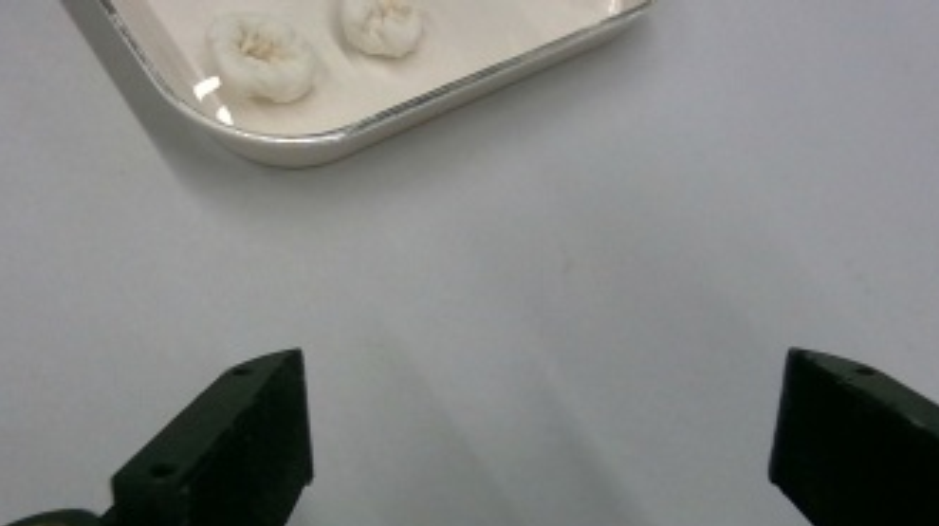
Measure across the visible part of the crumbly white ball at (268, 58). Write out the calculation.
Real span ≈ 2.2 cm
Opposite edges: (214, 58), (314, 58)
Span in the image = 314 − 214 = 100 px
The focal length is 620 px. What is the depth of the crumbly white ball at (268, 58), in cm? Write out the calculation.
Depth = focal length × real span ÷ span in the image = 620 × 2.2 ÷ 100 = 13.6 cm
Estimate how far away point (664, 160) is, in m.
0.18
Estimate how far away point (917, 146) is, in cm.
20.5
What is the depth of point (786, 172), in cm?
18.6
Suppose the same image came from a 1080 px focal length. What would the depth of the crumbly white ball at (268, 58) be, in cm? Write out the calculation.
Depth = focal length × real span ÷ span in the image = 1080 × 2.2 ÷ 100 = 23.8 cm
